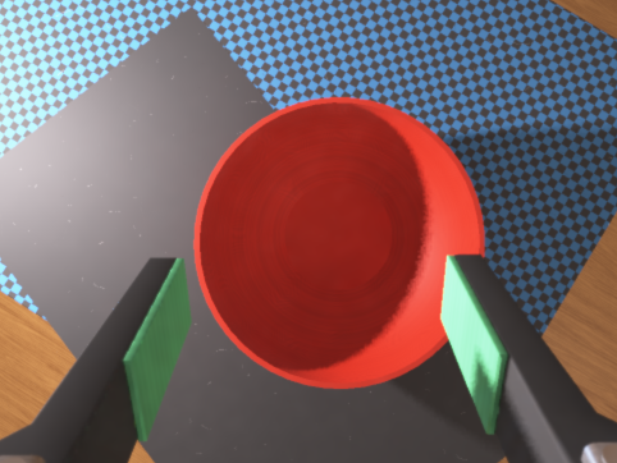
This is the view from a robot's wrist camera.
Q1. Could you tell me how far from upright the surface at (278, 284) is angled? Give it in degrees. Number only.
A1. 47

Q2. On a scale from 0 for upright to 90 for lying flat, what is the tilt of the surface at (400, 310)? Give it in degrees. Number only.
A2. 38

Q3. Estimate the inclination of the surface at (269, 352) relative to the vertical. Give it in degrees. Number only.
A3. 6

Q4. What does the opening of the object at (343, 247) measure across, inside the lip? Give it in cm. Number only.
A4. 23.8

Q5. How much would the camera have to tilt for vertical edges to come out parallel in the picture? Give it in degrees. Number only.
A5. 86

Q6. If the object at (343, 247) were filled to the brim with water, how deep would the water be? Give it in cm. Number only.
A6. 11.1

